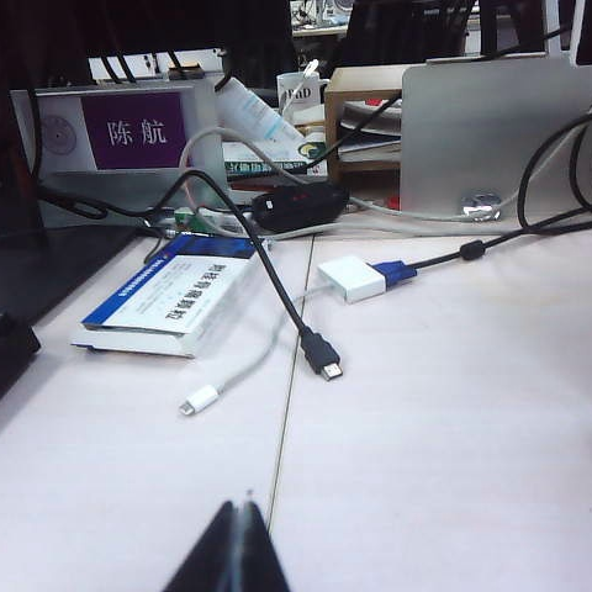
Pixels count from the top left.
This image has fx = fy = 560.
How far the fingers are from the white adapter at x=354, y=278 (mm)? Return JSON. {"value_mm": 401}
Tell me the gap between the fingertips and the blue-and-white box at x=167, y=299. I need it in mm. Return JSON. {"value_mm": 375}
